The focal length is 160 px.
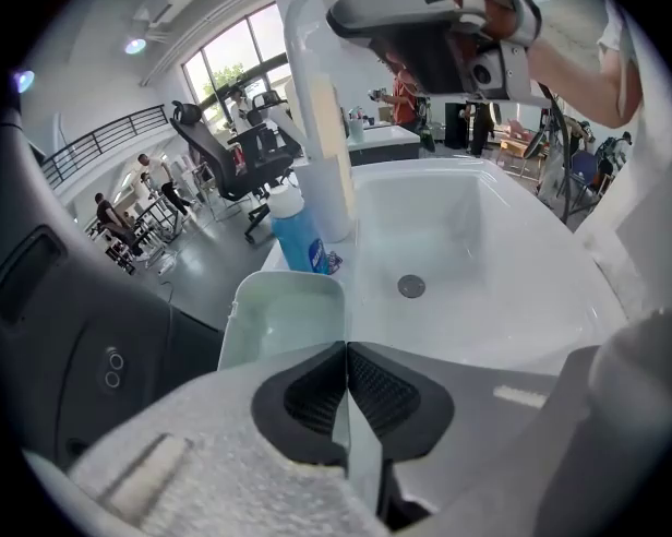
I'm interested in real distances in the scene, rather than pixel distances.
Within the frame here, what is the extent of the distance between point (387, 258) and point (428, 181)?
20.7 cm

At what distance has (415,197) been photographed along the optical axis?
34.8cm

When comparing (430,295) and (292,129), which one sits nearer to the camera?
(292,129)

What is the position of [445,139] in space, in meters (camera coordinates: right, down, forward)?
(2.109, -2.502, 2.276)

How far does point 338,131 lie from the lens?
0.641 ft

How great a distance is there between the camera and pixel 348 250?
0.22m

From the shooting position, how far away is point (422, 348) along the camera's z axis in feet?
0.84

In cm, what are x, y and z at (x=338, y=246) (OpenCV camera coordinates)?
(0.4, -3.1, 22.6)

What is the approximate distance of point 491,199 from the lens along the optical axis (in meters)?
0.25

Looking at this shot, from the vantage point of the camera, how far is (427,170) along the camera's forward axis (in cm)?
32.1

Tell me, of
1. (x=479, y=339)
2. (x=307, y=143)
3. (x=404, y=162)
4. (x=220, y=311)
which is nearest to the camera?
(x=307, y=143)

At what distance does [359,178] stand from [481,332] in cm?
42.1

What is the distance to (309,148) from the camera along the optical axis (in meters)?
0.15

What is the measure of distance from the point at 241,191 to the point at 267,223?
0.42 meters

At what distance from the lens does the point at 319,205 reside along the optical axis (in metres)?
0.19

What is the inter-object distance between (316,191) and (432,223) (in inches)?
13.15

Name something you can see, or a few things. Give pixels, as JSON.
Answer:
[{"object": "pale tub", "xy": [280, 314]}]

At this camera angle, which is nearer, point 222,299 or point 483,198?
point 483,198
